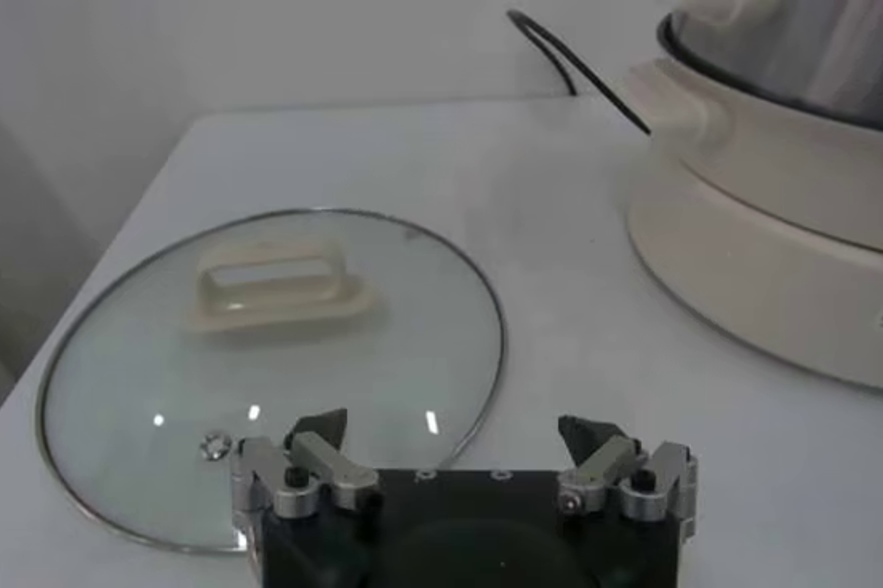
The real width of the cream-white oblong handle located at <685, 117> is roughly 3.4 centimeters.
